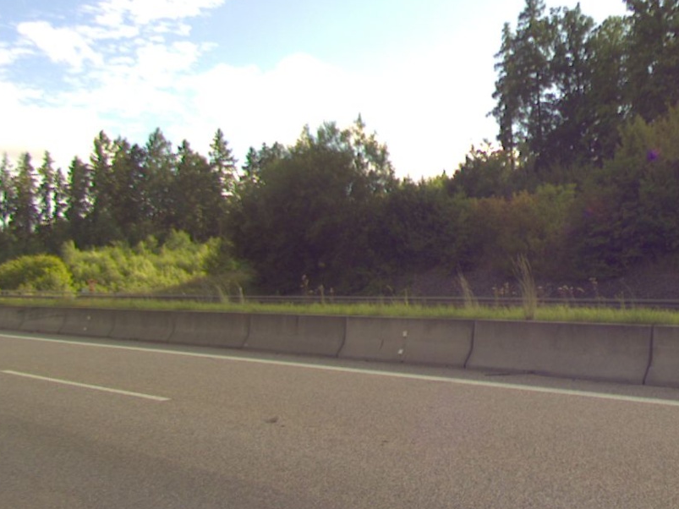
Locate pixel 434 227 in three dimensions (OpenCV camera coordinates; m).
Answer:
(5.85, -1.56, 51.50)

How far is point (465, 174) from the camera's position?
78442mm

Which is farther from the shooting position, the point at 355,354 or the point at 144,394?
the point at 355,354

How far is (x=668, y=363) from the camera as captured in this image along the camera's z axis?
10835 mm

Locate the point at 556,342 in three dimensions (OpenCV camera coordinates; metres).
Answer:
(3.29, 1.30, 12.45)

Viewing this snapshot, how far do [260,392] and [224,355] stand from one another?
691cm

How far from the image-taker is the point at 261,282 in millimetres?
61826

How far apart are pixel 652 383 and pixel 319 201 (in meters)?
43.6

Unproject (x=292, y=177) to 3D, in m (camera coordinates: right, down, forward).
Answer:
(-2.66, -4.70, 54.21)

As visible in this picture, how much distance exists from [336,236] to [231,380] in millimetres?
42662

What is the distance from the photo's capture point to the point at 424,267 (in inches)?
2015

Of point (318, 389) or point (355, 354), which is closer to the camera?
point (318, 389)

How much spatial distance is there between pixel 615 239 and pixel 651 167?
3931 mm

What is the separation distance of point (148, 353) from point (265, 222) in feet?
127

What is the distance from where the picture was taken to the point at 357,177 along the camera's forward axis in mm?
53316

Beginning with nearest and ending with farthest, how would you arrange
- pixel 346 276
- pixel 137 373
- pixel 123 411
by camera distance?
pixel 123 411, pixel 137 373, pixel 346 276

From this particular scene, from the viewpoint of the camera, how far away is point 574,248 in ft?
134

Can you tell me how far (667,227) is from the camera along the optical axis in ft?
120

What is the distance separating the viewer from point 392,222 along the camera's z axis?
52.0 meters

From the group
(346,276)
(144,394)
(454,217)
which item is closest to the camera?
(144,394)

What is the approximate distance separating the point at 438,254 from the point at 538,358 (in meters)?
37.4

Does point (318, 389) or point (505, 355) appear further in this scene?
point (505, 355)

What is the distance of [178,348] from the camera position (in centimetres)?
2149
